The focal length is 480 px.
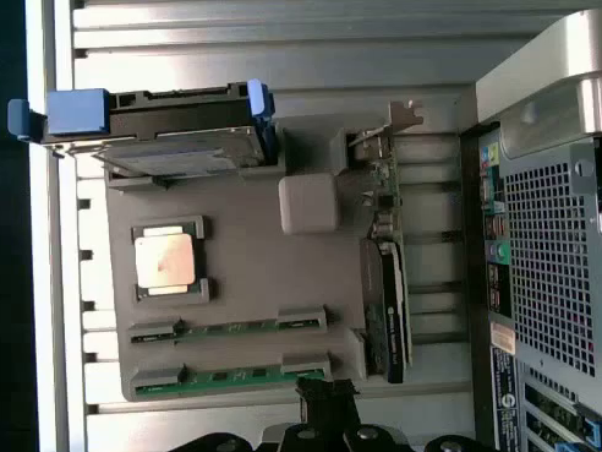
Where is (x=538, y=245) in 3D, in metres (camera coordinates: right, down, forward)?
(0.144, 0.012, 0.289)

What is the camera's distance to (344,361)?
370mm

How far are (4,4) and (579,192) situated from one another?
147.7 centimetres

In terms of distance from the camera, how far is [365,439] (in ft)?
0.341

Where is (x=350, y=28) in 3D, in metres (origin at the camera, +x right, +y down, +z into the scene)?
(0.040, -0.161, 0.387)

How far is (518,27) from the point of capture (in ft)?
1.280

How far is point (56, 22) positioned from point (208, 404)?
0.327m

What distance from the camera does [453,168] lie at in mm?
388

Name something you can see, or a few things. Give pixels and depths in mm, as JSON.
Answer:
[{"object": "expansion card", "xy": [384, 278], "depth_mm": 300}, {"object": "processor chip", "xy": [167, 260], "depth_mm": 357}, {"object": "grey holder", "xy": [242, 268], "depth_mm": 372}, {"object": "hard drive", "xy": [178, 137], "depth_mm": 232}, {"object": "slatted desk", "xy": [279, 22], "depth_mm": 385}]

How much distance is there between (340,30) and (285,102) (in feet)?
0.246

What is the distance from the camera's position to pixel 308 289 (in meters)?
0.373

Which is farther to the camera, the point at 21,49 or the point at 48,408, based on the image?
the point at 21,49

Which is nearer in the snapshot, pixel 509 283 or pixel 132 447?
pixel 509 283

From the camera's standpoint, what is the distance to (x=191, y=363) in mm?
372

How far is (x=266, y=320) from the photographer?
0.371 m

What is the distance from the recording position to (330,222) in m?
0.236

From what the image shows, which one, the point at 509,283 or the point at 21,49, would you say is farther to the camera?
the point at 21,49

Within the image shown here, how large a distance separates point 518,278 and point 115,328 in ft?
0.982
